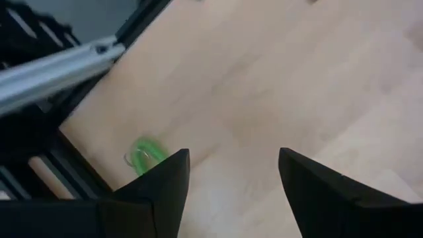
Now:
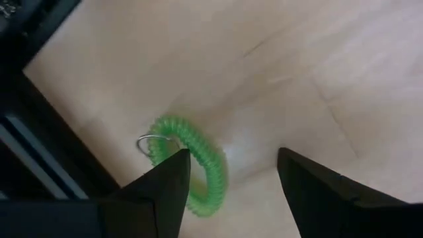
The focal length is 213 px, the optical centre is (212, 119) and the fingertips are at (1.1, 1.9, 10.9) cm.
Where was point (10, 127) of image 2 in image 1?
[50, 157]
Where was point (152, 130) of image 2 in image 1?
[132, 147]
